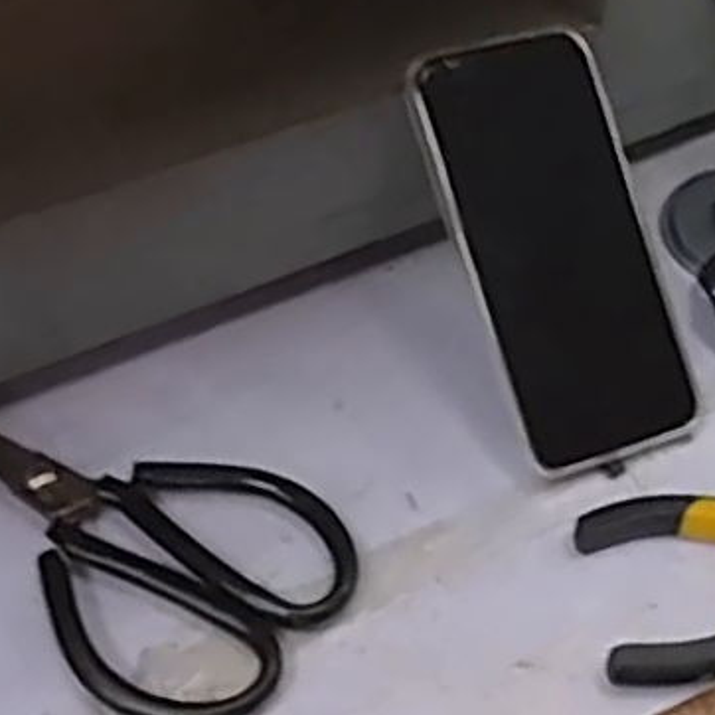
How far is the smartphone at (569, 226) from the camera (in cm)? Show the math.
Opposite edges: (492, 39), (620, 459)
Physical span across the line of sight: about 16.8 cm
Apparent span = sqrt((620 - 492)^2 + (459 - 39)^2) = 439 px
Focal length: about 1200 px
Distance from the camera = focal length * physical span / apparent span = 1200 * 16.8 / 439 = 45.9 cm
